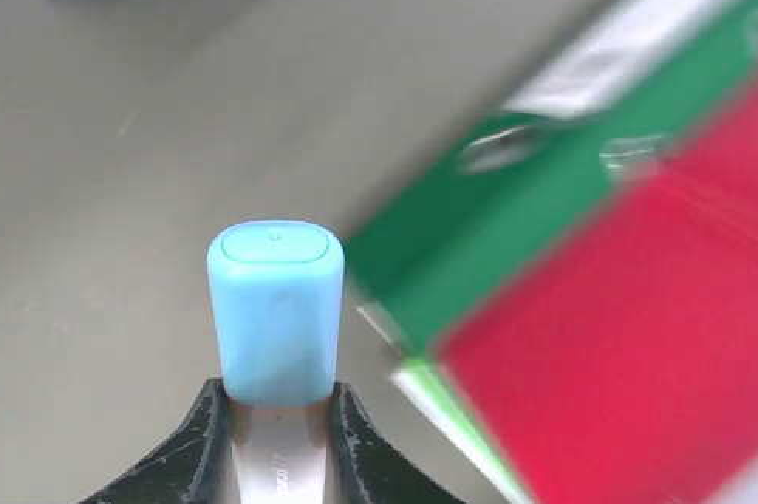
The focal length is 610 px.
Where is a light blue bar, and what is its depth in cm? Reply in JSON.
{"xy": [276, 271], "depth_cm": 10.3}
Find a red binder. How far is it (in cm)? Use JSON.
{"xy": [630, 373], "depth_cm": 30.9}
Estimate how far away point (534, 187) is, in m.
0.248
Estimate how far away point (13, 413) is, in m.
0.290
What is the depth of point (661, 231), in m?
0.275
